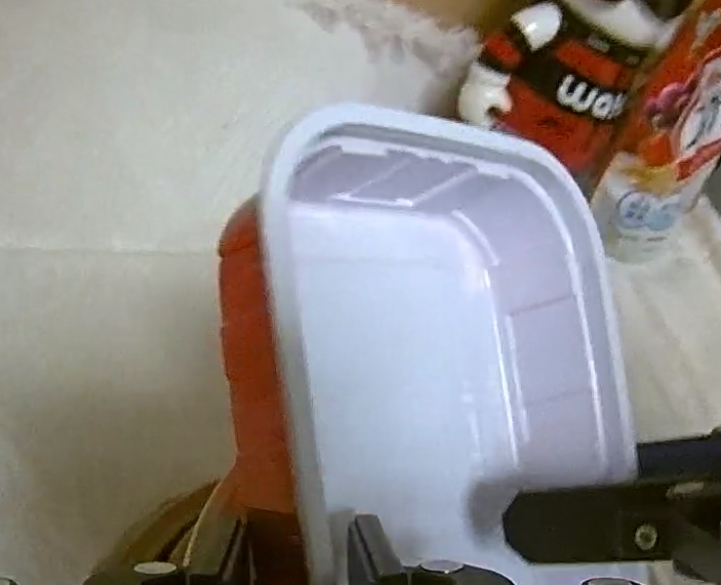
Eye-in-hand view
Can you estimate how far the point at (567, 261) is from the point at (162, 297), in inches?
Around 9.1 inches.

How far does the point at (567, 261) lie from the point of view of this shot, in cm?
Approximately 20.1 centimetres.

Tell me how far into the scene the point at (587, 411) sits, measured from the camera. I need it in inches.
7.8 inches, roughly.

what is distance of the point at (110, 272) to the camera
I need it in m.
Looks like 0.371 metres.

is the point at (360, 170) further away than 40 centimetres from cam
no

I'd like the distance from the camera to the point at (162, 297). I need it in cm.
Roughly 37.7 centimetres.

